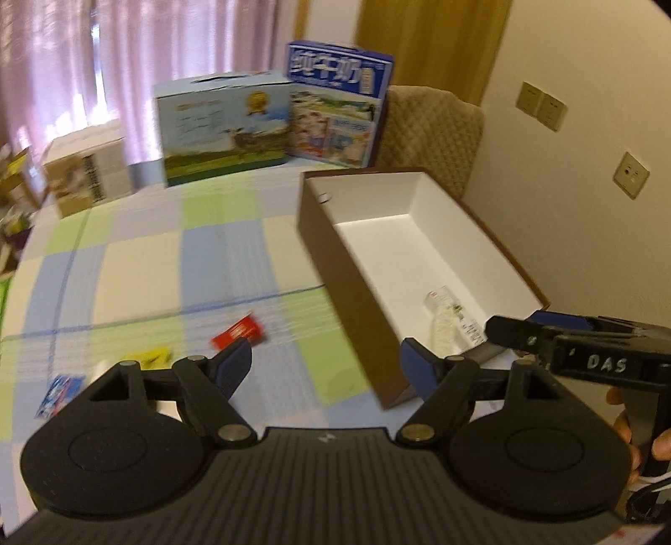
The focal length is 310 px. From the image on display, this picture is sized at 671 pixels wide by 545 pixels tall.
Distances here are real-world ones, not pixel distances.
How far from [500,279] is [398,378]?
25.0 centimetres

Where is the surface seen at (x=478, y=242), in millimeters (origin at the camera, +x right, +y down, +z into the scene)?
(229, -48, 464)

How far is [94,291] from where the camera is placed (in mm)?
377

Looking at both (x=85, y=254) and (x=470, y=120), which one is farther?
(x=470, y=120)

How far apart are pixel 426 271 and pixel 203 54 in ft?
4.430

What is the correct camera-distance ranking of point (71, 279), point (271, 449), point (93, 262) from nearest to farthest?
point (271, 449), point (71, 279), point (93, 262)

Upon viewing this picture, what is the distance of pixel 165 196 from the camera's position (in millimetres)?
547

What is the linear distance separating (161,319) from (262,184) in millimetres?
354

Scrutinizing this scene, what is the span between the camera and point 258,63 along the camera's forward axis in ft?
3.914

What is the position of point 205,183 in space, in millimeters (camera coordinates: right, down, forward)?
(-270, -184, 592)

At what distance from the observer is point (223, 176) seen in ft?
2.017

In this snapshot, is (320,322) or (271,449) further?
(320,322)

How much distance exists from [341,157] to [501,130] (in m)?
0.558

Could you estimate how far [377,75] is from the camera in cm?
54.4

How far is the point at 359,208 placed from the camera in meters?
0.559

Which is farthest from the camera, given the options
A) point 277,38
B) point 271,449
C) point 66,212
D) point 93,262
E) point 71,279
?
point 277,38

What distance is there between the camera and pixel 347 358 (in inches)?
15.55

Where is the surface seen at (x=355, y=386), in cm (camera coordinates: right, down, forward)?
(2.6, 14.0, 36.9)

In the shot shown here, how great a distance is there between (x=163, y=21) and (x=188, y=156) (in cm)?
102.1

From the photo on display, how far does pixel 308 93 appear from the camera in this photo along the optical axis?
0.594 metres

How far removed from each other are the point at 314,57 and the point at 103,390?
0.667 meters

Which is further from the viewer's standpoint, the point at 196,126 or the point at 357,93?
the point at 357,93

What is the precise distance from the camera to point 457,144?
0.878 metres
